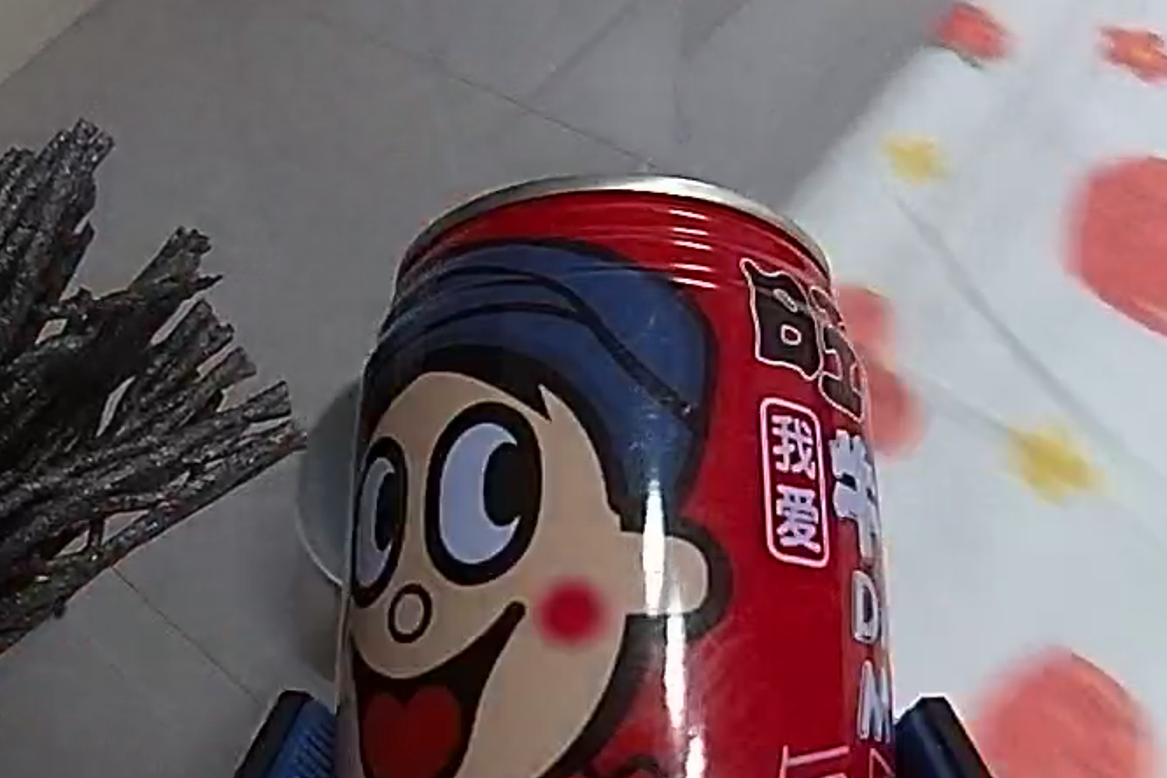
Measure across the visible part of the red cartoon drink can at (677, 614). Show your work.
Real size ≈ 5.5 cm
Edge pixels: (344, 614), (884, 614)
Size in the image = 884 - 344 = 540 px
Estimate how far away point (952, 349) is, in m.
0.29
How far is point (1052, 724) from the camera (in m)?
0.24
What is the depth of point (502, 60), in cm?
142.9
